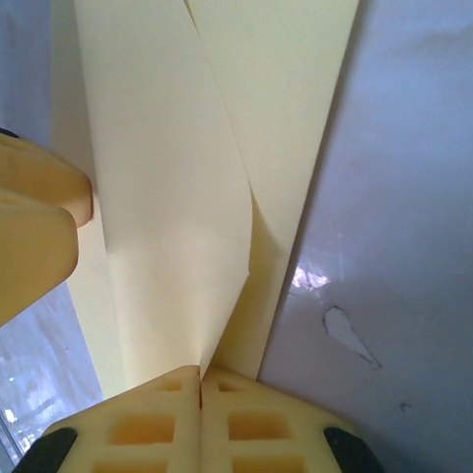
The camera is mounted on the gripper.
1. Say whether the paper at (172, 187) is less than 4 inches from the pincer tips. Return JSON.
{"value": true}
